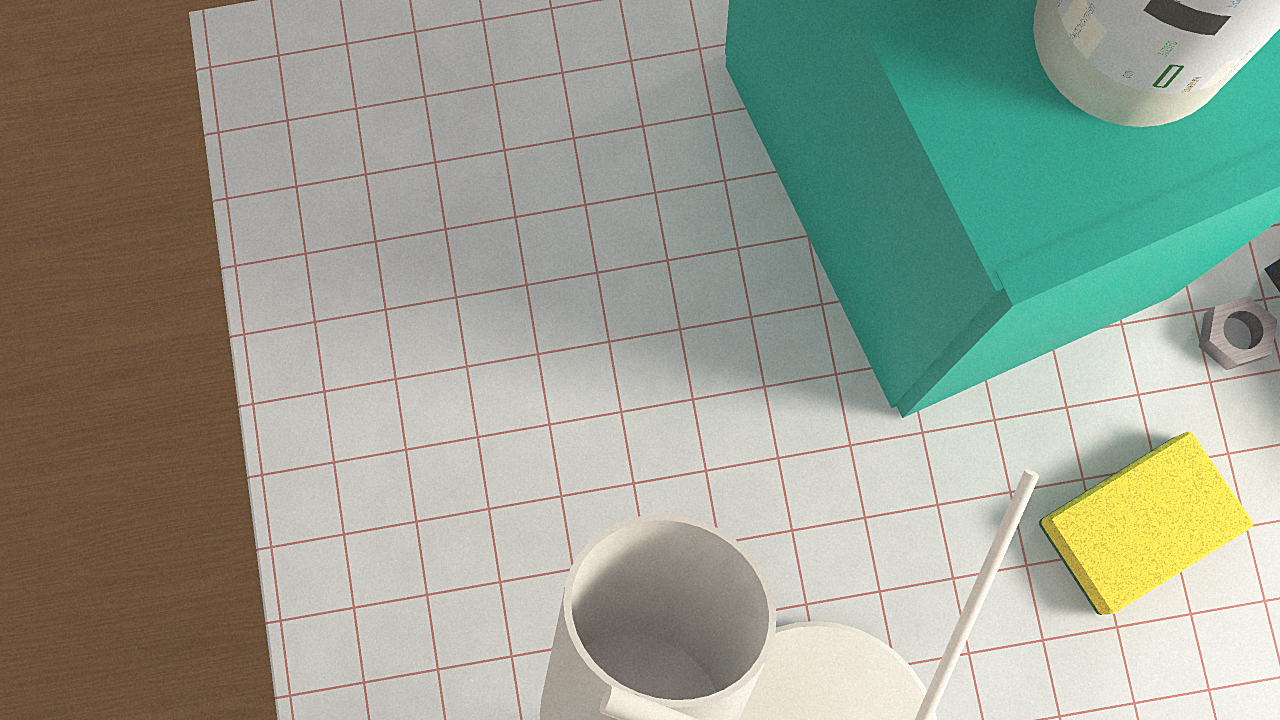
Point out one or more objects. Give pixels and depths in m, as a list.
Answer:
- sponge [1145, 524]: 0.914 m

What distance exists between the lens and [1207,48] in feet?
1.865

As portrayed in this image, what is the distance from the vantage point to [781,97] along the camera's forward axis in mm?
881

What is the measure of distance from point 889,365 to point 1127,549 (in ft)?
0.591

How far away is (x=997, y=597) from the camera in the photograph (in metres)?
0.935

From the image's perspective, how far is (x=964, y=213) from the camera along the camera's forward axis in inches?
25.55

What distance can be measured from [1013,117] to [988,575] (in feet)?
0.675

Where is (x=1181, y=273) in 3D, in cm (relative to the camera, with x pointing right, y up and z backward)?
(29.8, 4.8, -83.8)

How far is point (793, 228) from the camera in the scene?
3.220 feet

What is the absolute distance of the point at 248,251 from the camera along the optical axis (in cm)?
98.7

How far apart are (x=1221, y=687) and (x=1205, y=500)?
0.115 metres

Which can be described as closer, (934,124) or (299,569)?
(934,124)

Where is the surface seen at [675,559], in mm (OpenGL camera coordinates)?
(15, -84, -645)

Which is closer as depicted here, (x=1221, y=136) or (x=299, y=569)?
(x=1221, y=136)

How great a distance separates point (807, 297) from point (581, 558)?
1.338 feet

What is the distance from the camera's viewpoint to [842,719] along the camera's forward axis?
35.84 inches

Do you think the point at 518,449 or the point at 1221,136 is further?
the point at 518,449

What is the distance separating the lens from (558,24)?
1011mm
